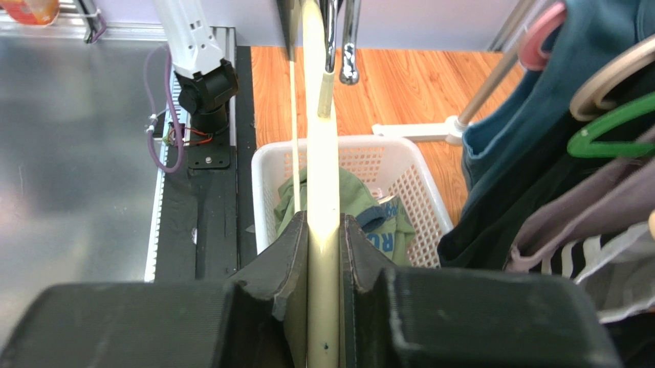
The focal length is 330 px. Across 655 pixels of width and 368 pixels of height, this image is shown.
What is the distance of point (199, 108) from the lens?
0.523 meters

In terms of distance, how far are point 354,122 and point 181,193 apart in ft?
1.186

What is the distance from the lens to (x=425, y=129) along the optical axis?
0.677 meters

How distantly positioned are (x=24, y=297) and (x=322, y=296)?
522 millimetres

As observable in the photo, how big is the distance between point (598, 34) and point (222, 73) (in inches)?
17.72

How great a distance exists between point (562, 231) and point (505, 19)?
0.811m

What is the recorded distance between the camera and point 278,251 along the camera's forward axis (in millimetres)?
97

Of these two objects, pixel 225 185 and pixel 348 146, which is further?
pixel 225 185

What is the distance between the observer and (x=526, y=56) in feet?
0.895

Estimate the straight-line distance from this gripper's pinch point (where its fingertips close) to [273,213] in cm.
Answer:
35.0

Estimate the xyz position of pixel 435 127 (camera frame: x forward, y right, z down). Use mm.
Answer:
(683, 232, -115)

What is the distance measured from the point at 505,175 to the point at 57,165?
2.136 ft

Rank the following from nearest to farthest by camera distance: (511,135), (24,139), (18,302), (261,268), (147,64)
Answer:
(261,268) → (511,135) → (18,302) → (24,139) → (147,64)

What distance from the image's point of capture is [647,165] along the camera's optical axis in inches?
9.34

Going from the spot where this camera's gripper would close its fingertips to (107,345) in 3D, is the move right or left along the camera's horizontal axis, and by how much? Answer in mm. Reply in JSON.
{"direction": "left", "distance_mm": 19}

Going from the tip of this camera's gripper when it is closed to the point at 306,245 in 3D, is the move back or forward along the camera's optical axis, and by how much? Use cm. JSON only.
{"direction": "back", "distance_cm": 3.6}

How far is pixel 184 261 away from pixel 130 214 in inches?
4.75

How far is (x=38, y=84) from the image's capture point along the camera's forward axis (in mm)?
620

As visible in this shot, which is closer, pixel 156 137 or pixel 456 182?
pixel 156 137

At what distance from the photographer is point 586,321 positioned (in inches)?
1.22

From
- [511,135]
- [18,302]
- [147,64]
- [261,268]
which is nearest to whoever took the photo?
[261,268]

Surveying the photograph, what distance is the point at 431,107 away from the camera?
744 mm

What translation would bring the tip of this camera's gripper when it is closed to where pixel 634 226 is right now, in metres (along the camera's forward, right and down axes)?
(0.081, 0.221, 0.014)

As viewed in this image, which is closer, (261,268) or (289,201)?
(261,268)

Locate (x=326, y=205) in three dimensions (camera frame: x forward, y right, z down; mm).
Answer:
(122, 1, 8)

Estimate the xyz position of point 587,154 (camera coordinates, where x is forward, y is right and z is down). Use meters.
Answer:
(0.230, 0.186, -0.020)

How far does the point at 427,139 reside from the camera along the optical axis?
0.681 metres
